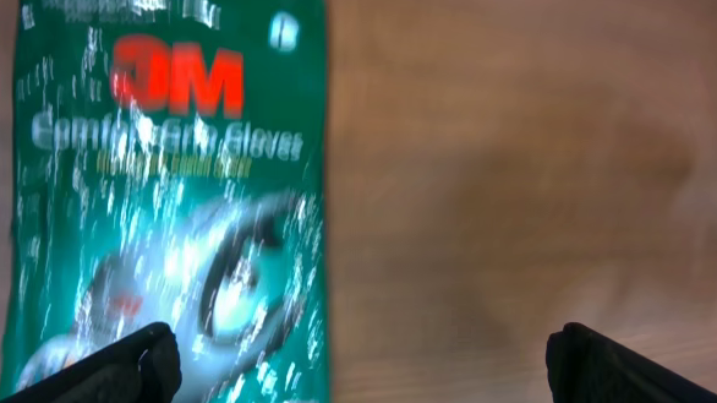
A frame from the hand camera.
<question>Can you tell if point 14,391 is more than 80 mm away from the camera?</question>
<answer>Yes.</answer>
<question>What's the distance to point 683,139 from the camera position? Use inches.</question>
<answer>The depth is 12.9 in.</answer>
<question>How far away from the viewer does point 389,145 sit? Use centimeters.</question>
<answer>I'd estimate 23.8 cm.</answer>
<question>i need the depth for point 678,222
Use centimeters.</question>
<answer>30.7 cm from the camera.</answer>
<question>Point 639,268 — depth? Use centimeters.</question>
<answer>28.5 cm.</answer>
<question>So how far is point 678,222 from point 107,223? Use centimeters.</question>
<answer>It comes to 38.8 cm.</answer>
